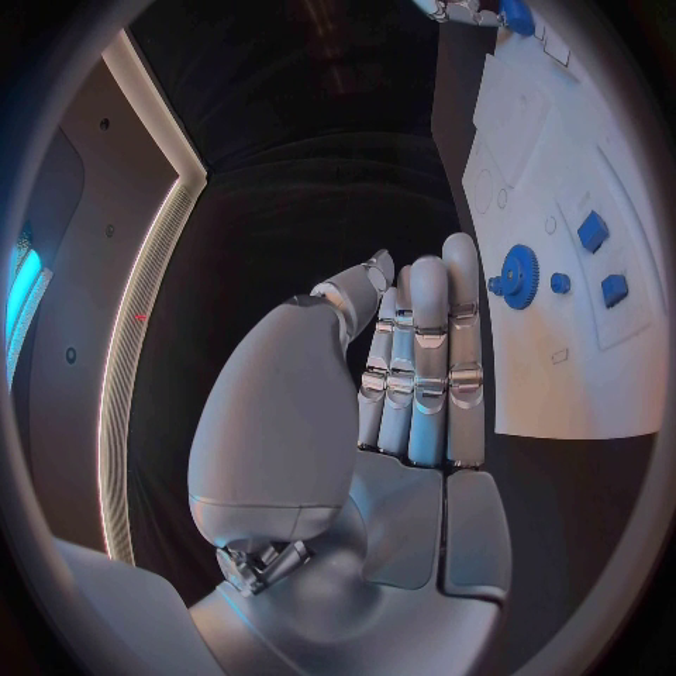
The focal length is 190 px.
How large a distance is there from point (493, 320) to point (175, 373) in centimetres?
118.5

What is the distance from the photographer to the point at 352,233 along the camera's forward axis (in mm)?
646

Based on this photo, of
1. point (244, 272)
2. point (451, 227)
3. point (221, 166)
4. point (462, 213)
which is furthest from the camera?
point (221, 166)

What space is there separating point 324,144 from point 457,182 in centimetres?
83.8

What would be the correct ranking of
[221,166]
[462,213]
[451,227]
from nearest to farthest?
1. [462,213]
2. [451,227]
3. [221,166]

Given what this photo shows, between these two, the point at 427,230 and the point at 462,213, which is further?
the point at 427,230

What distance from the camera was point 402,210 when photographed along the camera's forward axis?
626mm

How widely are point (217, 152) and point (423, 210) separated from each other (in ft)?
5.067

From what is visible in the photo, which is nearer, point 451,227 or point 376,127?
point 451,227

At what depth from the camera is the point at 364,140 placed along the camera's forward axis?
774mm

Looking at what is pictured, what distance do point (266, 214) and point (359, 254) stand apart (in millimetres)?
506

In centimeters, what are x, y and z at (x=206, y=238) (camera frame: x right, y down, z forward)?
(-79.9, -46.6, 90.1)

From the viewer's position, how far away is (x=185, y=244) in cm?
97.7

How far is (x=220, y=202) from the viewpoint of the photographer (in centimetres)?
96.1

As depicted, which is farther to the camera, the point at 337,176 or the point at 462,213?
the point at 337,176

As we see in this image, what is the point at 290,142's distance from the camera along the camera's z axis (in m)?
0.920

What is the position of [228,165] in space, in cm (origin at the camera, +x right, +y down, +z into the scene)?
(-86.3, -104.9, 107.9)

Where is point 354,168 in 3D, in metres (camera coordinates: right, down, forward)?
(0.054, -0.610, 0.733)

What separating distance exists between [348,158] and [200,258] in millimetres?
895

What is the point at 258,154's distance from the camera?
988mm

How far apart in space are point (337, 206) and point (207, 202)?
1.044m

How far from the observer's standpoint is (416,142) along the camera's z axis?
704 mm

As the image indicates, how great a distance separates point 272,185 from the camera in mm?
842
